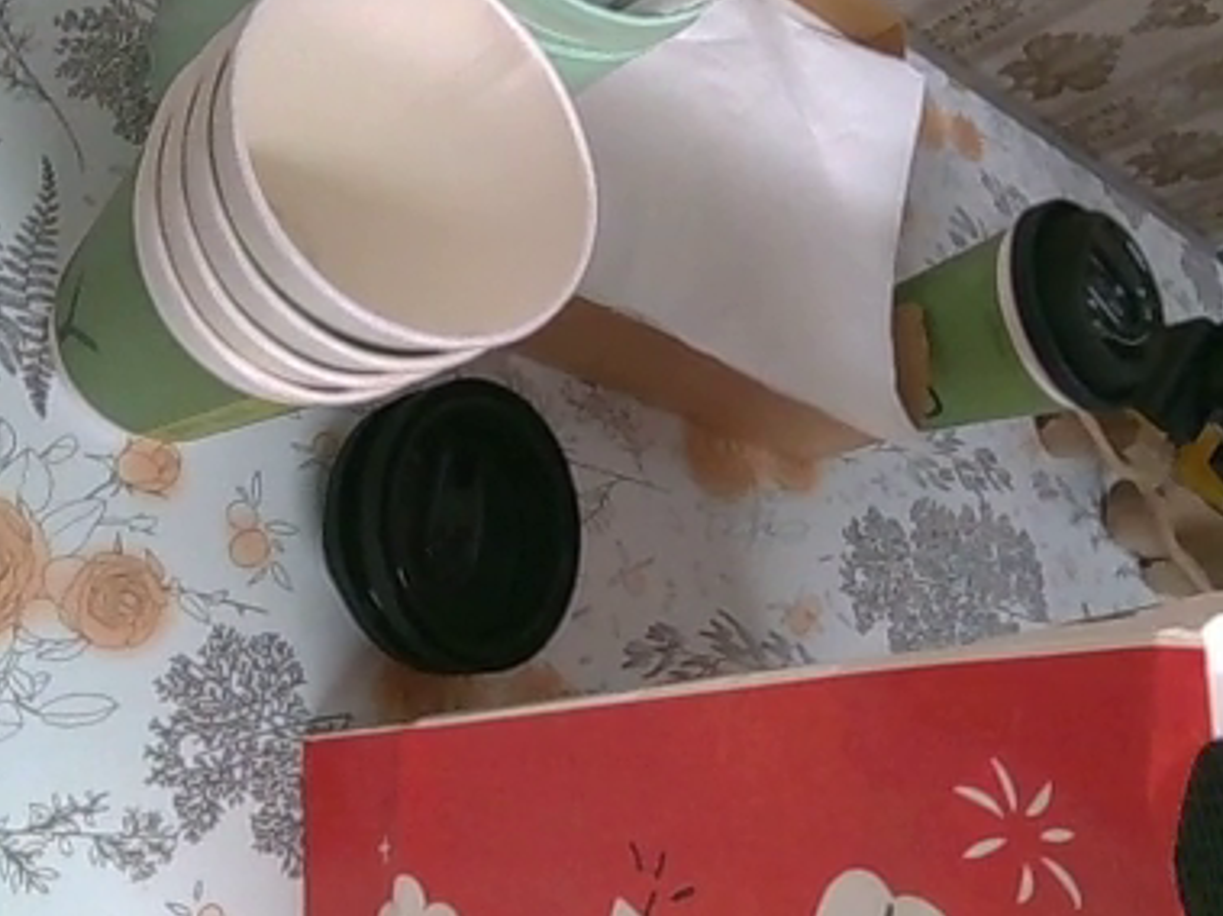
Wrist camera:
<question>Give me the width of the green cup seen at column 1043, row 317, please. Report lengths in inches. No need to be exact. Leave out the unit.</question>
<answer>4</answer>
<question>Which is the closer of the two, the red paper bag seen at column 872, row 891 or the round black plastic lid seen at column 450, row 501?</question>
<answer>red paper bag</answer>
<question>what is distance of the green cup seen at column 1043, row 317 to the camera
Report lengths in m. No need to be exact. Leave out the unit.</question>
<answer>0.48</answer>
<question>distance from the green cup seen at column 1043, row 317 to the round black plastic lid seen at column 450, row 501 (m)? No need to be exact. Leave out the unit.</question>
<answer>0.24</answer>
